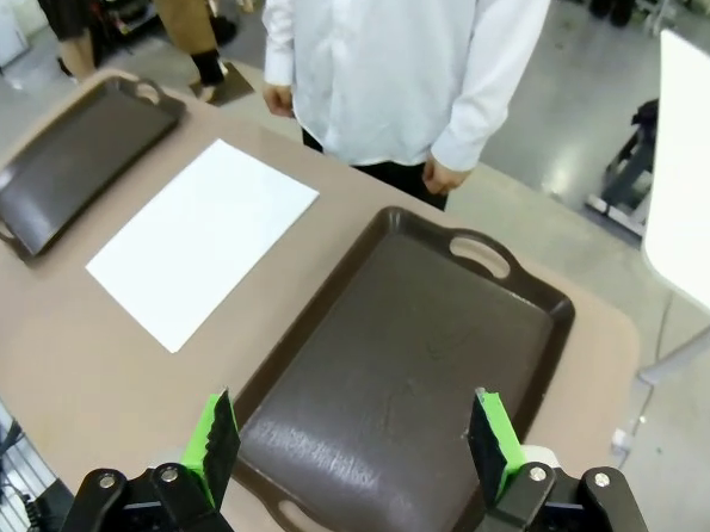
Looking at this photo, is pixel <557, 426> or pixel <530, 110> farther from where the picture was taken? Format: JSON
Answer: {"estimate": "pixel <530, 110>"}
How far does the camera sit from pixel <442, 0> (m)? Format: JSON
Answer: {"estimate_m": 0.52}
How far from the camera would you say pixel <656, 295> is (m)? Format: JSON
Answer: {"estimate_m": 1.54}
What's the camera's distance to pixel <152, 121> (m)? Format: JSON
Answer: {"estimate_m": 0.70}
